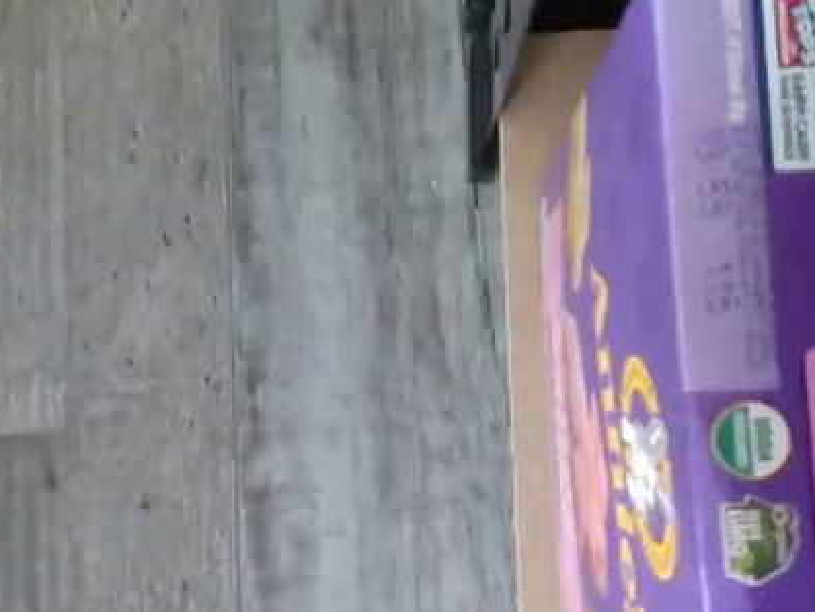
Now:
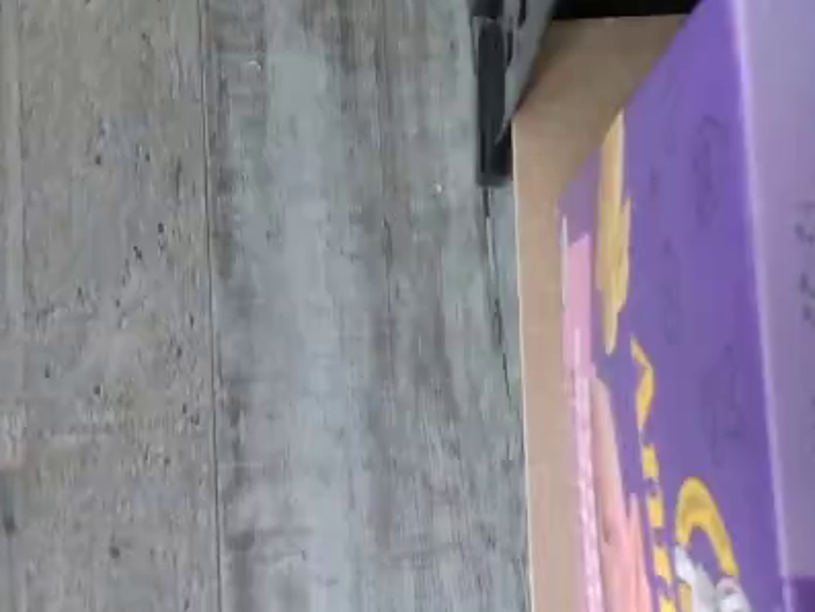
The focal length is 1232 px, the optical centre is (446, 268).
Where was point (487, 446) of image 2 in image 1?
[477, 411]
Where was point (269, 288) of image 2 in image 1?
[283, 272]
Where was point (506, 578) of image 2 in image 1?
[494, 527]
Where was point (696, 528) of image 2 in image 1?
[635, 392]
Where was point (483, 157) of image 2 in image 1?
[473, 155]
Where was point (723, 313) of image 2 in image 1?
[649, 220]
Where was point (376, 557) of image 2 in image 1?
[378, 511]
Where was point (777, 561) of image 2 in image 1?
[680, 382]
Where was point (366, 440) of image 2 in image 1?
[369, 407]
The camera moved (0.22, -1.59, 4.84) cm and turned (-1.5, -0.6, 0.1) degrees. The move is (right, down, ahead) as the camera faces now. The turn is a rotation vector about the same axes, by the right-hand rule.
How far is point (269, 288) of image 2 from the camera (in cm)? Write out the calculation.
Same point in image 1: (283, 272)
Lens distortion: small
Corrected for the turn = (283, 272) rotated by (1.5, 0.6, -0.1) degrees = (296, 240)
Parallax in y = 240 - 288 = -48 px
Pixels from centre = 240 - 268 = -28 px
Depth = (focal length * move down - pixels from centre * move ahead) / parallax = (1232 * (-1.59) - (-28) * 4.84) / (-48) = (-1958.88 - (-135.52)) / (-48) = -1823.36 / (-48) = 38.0 cm
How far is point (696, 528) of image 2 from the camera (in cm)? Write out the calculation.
Same point in image 1: (635, 392)
Lens distortion: small
Corrected for the turn = (635, 392) rotated by (1.5, 0.6, -0.1) degrees = (648, 359)
Parallax in y = 359 - 528 = -169 px
Pixels from centre = 359 - 268 = 91 px
Depth = (focal length * move down - pixels from centre * move ahead) / parallax = (1232 * (-1.59) - 91 * 4.84) / (-169) = (-1958.88 - 440.44) / (-169) = -2399.32 / (-169) = 14.2 cm
